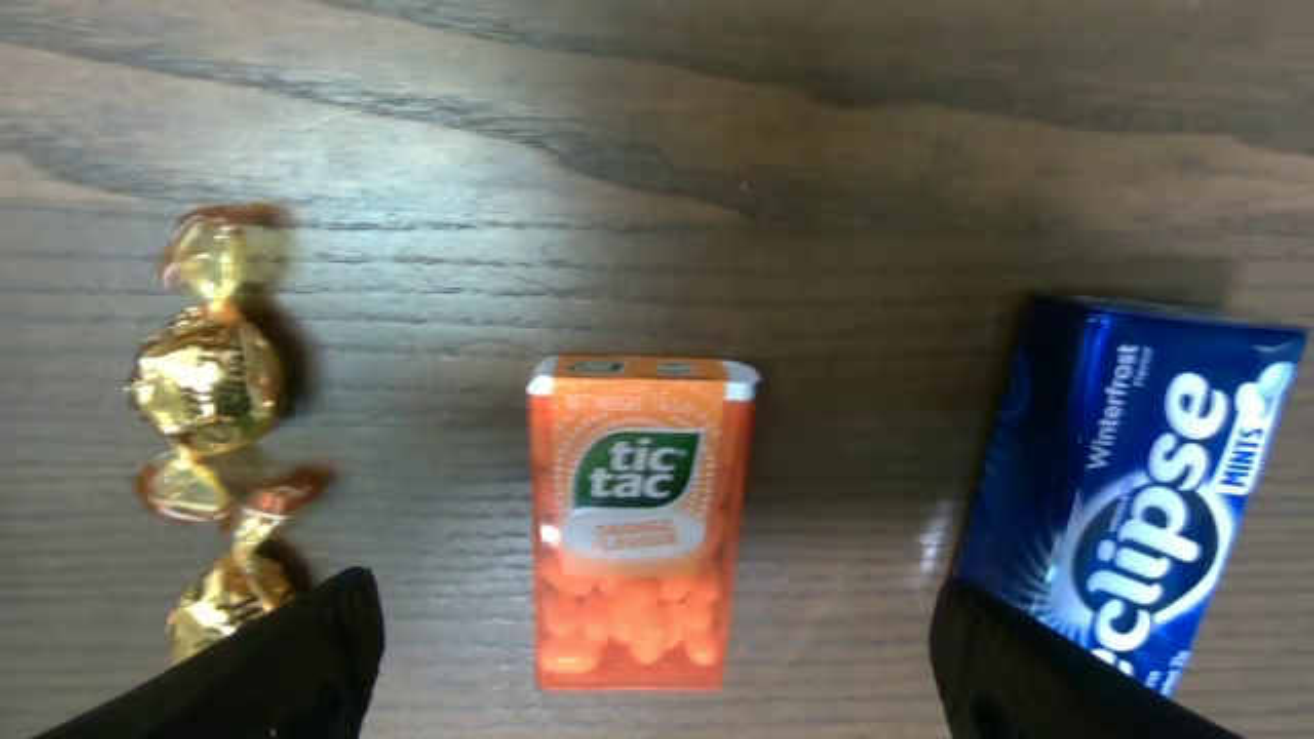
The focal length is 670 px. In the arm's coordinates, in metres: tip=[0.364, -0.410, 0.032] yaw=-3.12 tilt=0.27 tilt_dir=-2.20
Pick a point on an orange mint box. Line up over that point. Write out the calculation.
Orange mint box: pixel (641, 419)
Going straight down, the gripper lands at: (631, 543)
Error right in the picture: about 0.001 m
Error up in the picture: about 0.022 m
Picture right, in the arm's axes = (cos(yaw), sin(yaw)) = (cos(-3.12), sin(-3.12)) = (-1.000, -0.022)
Picture up, in the arm's axes = (-sin(yaw), cos(yaw)) = (0.022, -1.000)
Move = error right * picture right + error up * picture up = 0.001 * (-1.000, -0.022) + 0.022 * (0.022, -1.000) = (-0.001, -0.022) m
New position = tip + move = (0.364, -0.410) + (-0.001, -0.022) = (0.363, -0.432) m
Length of the move = sqrt((-0.001)^2 + (-0.022)^2) = 0.022 m
Lined up before the move (within 0.02 m)? 0.022 >= 0.02, so no
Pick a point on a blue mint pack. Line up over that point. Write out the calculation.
Blue mint pack: pixel (1146, 382)
Going straight down, the gripper lands at: (631, 543)
Error right in the picture: about 0.083 m
Error up in the picture: about 0.029 m
Picture right, in the arm's axes = (cos(yaw), sin(yaw)) = (cos(-3.12), sin(-3.12)) = (-1.000, -0.022)
Picture up, in the arm's axes = (-sin(yaw), cos(yaw)) = (0.022, -1.000)
Move = error right * picture right + error up * picture up = 0.083 * (-1.000, -0.022) + 0.029 * (0.022, -1.000) = (-0.082, -0.031) m
New position = tip + move = (0.364, -0.410) + (-0.082, -0.031) = (0.282, -0.441) m
Length of the move = sqrt((-0.082)^2 + (-0.031)^2) = 0.088 m
Lined up before the move (within 0.02 m)? 0.088 >= 0.02, so no
